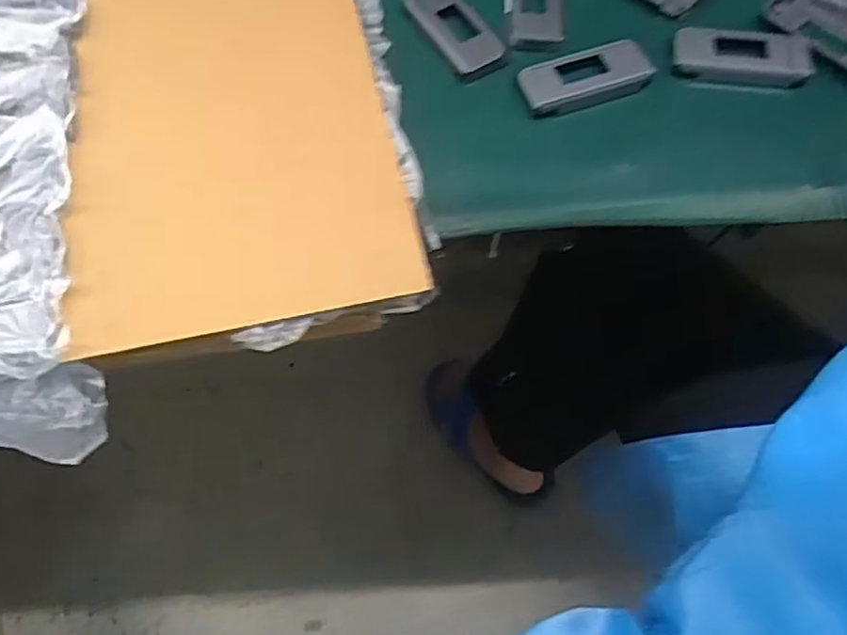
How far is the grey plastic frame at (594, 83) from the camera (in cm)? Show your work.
Edge pixels: (523, 96), (649, 59)
True size ≈ 7.7 cm
Size in the image = sqrt((649 - 523)^2 + (96 - 59)^2) = 131 px
Focal length ≈ 680 px
Depth = focal length * true size / size in the image = 680 * 7.7 / 131 = 40.0 cm
